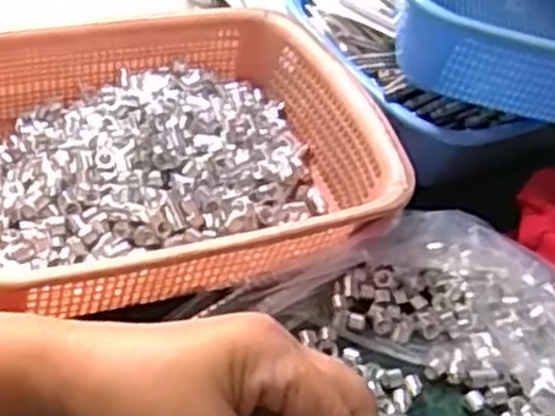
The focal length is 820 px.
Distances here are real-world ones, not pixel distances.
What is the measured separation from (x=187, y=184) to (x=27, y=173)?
0.104 meters

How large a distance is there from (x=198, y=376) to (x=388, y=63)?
1.192 ft

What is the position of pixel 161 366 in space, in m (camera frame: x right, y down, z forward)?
(-0.043, 0.059, 0.301)

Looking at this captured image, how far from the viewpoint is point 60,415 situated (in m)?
0.309

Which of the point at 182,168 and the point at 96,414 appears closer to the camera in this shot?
the point at 96,414

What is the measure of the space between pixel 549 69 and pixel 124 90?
0.274 m

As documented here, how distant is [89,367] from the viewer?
0.305 m

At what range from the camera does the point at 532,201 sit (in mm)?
539

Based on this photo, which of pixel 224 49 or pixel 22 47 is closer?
pixel 22 47

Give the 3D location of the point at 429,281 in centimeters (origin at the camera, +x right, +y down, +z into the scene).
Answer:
(9.6, 4.7, 53.9)

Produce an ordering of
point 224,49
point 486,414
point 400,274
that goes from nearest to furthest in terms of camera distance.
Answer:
point 486,414 → point 400,274 → point 224,49

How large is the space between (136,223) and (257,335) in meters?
0.195

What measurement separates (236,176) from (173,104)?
0.223ft

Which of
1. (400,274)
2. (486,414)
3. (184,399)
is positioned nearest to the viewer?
(184,399)

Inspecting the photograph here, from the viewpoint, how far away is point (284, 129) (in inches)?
23.67

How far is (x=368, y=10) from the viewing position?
62.7 centimetres

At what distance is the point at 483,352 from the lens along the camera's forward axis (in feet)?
1.665

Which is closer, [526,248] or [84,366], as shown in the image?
[84,366]

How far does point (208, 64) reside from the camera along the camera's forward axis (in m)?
0.613

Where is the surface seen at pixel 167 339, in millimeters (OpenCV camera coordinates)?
(-42, 51, 313)

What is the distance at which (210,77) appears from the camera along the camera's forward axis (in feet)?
2.000

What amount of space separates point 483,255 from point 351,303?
0.089 metres

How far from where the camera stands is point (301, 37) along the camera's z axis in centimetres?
59.7
